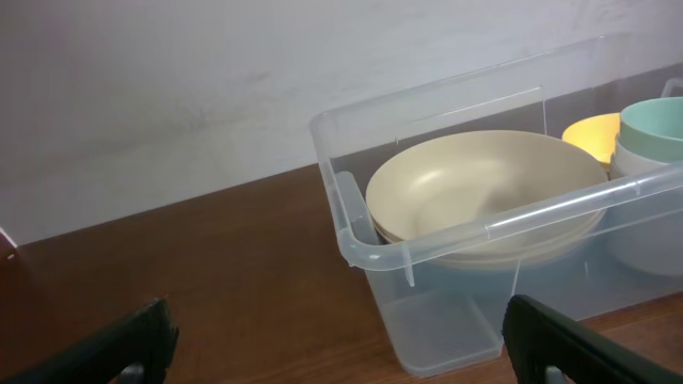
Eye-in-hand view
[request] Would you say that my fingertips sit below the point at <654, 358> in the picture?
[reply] No.
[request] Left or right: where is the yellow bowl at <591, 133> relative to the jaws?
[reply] Right.
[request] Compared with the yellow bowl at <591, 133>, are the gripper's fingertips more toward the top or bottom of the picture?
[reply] Bottom.
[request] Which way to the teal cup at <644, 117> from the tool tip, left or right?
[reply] Right.
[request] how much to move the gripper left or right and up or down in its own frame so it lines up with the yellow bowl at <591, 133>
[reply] Right: 270 millimeters and down: 34 millimeters.
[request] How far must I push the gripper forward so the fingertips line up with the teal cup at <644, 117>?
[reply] 185 millimeters.
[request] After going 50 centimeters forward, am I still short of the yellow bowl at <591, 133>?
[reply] No.
